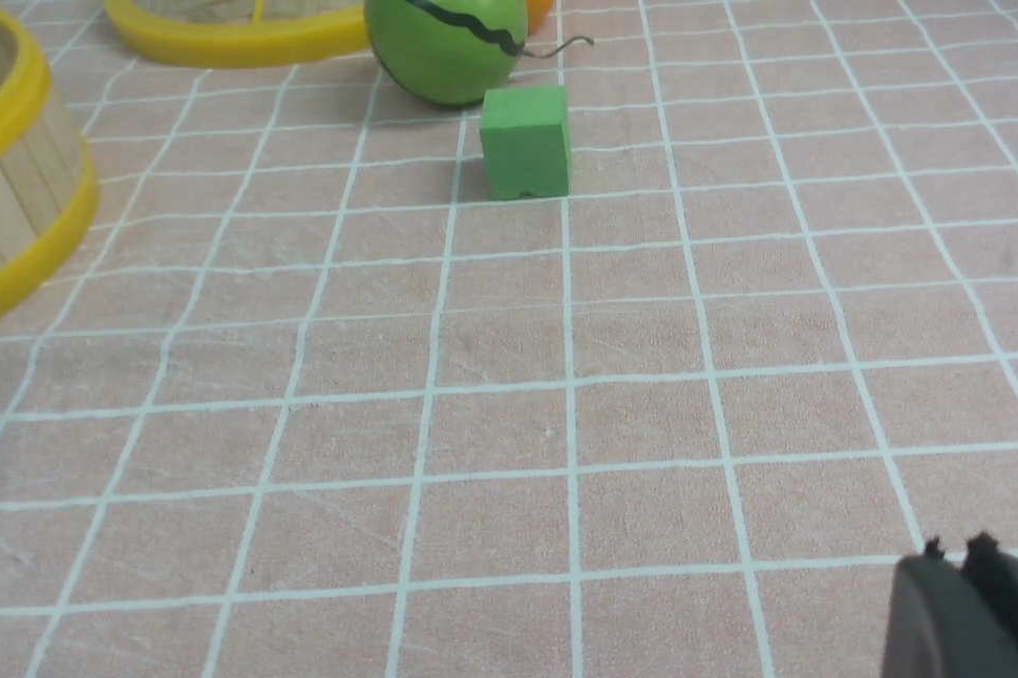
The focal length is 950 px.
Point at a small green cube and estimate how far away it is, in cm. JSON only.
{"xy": [524, 142], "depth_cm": 40.4}
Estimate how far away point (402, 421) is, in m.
0.33
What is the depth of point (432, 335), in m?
0.36
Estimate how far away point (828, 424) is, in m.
0.32
